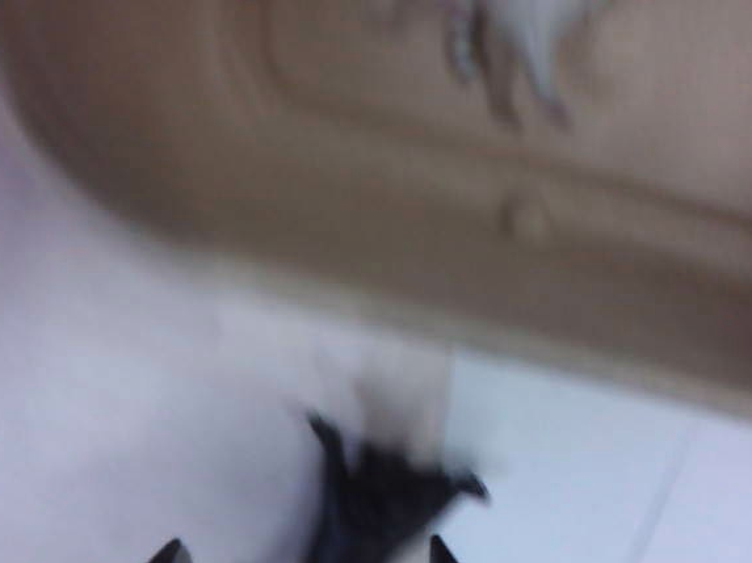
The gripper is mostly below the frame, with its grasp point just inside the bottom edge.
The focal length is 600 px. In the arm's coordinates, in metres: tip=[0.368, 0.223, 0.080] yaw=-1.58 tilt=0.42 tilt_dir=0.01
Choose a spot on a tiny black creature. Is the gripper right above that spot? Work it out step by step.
Tiny black creature: at (379, 504)
Spot straight below the gripper: (335, 443)
Gap right in the picture ≈ 0.011 m
Gap up in the picture ≈ -0.011 m
Picture right, in the arm's axes = (cos(yaw), sin(yaw)) = (cos(-1.58), sin(-1.58)) = (-0.009, -1.000)
Picture up, in the arm's axes = (-sin(yaw), cos(yaw)) = (1.000, -0.009)
Move = gap right × picture right + gap up × picture up = 0.011 × (-0.009, -1.000) + (-0.011) × (1.000, -0.009) = (-0.011, -0.011) m
Target = tip + move = (0.368, 0.223) + (-0.011, -0.011) = (0.357, 0.212) m
Distance to move = √((-0.011)² + (-0.011)²) = 0.016 m
Lined up (within 0.02 m)? 0.016 < 0.02, so yes
